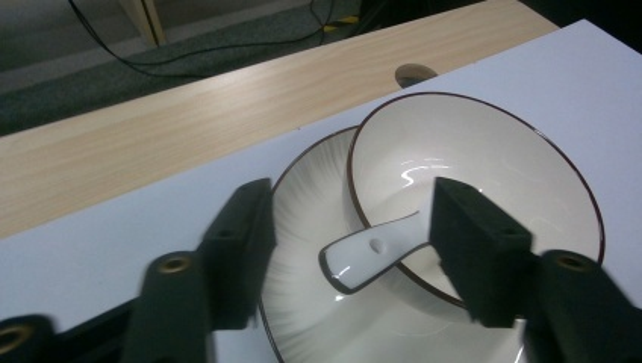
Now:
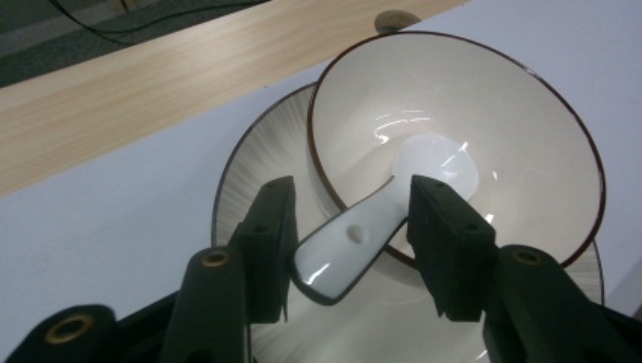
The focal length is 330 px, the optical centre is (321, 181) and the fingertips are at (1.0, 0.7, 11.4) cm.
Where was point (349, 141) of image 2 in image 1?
[379, 179]
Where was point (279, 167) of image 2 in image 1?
[312, 202]
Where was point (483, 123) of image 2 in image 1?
[497, 174]
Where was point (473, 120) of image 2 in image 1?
[489, 170]
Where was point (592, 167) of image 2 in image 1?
[593, 218]
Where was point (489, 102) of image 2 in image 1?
[503, 156]
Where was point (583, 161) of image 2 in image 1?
[585, 212]
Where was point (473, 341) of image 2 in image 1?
out of view
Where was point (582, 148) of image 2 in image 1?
[584, 202]
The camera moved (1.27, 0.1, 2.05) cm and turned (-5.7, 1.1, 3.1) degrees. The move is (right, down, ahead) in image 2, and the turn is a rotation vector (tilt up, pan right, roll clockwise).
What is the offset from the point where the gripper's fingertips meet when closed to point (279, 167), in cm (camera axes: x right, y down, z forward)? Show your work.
In image 1: (312, 202)
Lens distortion: small
With the camera's turn undone = (312, 202) rotated by (5.7, -1.1, -3.1) degrees = (306, 170)
Shift in x = 306 - 279 = 27 px
Pixels from centre = 306 - 321 = -15 px
Depth = (focal length × move right - pixels from centre × move ahead) / shift = (330 × 1.27 - (-15) × 2.05) / 27 = (419.1 - (-30.75)) / 27 = 449.85 / 27 = 16.7 cm
Right of the camera = (x - centre x) × depth / focal length = (279 - 321) × 16.7 / 330 = -2.1 cm
Down from the camera = (y - centre y) × depth / focal length = (167 - 181) × 16.7 / 330 = -0.7 cm
Offset = (right, down, depth) - fingertips = (-2.1, -0.7, 16.7) - (1.0, 0.7, 11.4) = (-3.1, -1.4, 5.3) cm
Between the fingers? no
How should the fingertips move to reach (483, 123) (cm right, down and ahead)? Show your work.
In image 1: (497, 174)
Lens distortion: small
With the camera's turn undone = (497, 174) rotated by (5.7, -1.1, -3.1) degrees = (489, 132)
Shift in y = 132 - 123 = 9 px, too small to triangulate
Depth by eye ≈ 16.3 cm
Right of the camera = (x - centre x) × depth / focal length = (483 - 321) × 16.3 / 330 = 8.0 cm
Down from the camera = (y - centre y) × depth / focal length = (123 - 181) × 16.3 / 330 = -2.9 cm
Offset = (right, down, depth) - fingertips = (8.0, -2.9, 16.3) - (1.0, 0.7, 11.4) = (7.0, -3.6, 4.9) cm
Between the fingers? no
